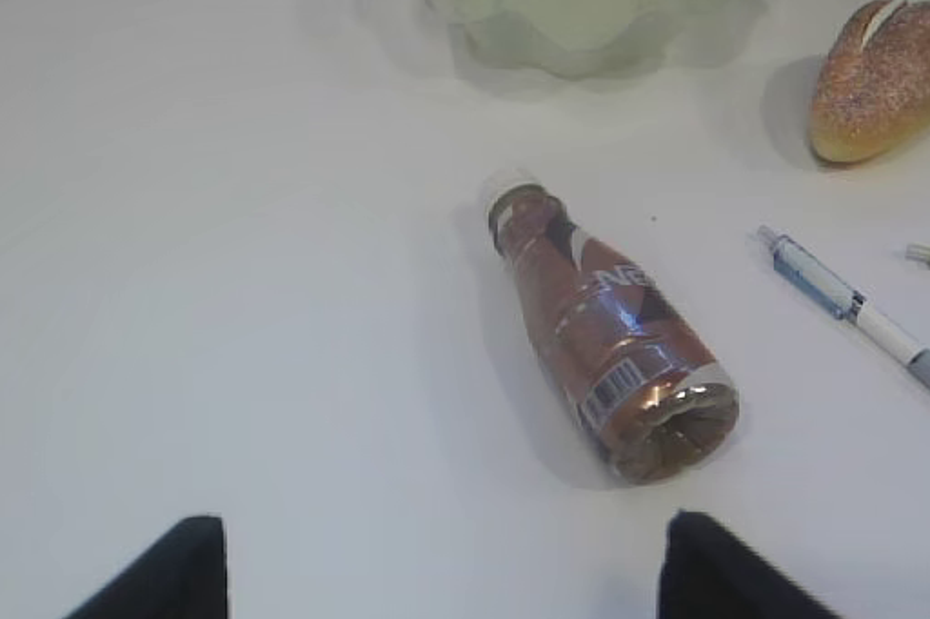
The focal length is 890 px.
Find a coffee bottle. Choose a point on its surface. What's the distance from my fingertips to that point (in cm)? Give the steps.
Where the fingertips would meet: at (443, 576), depth ≈ 12.0 cm
Coffee bottle: at (607, 338), depth ≈ 33.9 cm
Forward = object depth - fingertip depth = 33.9 - 12.0 = 21.9 cm
Right of the fingertips ≈ 6.7 cm
Down from the fingertips ≈ -3.3 cm
Total distance = √(forward² + right² + down²) = √(21.9² + 6.7² + (-3.3)²) = 23.1 cm
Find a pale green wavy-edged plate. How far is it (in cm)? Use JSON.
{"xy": [571, 11], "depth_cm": 55.4}
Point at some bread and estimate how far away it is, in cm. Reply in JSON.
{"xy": [892, 80], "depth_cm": 42.9}
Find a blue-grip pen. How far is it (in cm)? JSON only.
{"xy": [880, 325], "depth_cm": 39.5}
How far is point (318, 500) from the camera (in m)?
0.366
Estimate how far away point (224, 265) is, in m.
0.448
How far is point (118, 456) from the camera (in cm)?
38.4
